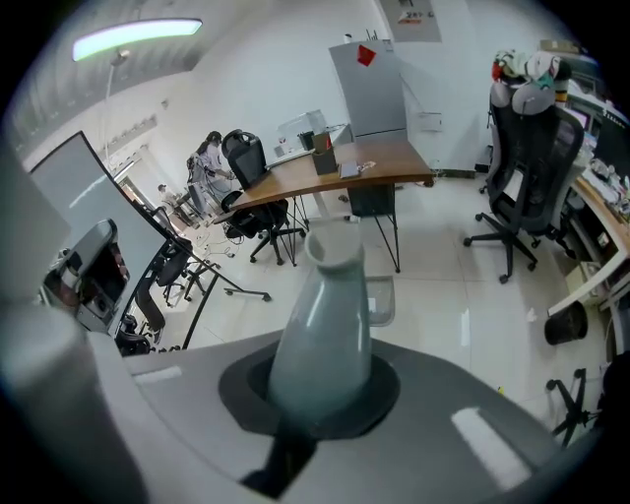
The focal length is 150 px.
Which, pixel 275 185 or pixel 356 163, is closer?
pixel 356 163

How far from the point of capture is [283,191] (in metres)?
0.638

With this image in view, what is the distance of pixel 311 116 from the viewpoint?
1.031 meters

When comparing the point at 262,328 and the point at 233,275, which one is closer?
the point at 262,328

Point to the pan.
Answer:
(379, 300)

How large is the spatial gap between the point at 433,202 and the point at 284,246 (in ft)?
5.439

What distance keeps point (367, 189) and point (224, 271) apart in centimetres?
179.4

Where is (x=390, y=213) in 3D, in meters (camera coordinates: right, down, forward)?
(0.707, -0.381, 1.313)

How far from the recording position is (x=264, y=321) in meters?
1.063

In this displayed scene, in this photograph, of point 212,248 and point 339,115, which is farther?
point 212,248

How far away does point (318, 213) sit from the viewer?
175.9 centimetres

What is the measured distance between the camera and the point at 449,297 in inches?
29.07

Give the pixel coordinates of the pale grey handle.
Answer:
[325,315]

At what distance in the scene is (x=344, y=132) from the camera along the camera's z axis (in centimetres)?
124.3

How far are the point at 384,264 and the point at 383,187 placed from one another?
662mm

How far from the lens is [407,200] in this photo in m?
1.423

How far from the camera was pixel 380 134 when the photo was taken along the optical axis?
112.0 cm

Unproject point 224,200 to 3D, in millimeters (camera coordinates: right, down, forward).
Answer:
(-831, -476, 1177)

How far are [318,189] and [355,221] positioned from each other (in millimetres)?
911
